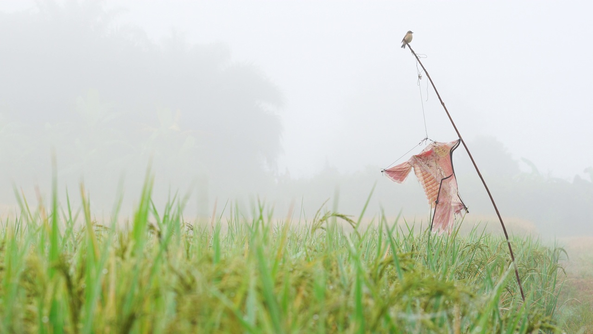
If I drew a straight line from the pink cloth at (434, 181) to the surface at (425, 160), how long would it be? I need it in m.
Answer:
0.16 m
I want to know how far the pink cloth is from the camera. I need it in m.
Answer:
3.11 m
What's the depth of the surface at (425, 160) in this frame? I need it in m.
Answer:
3.06 m
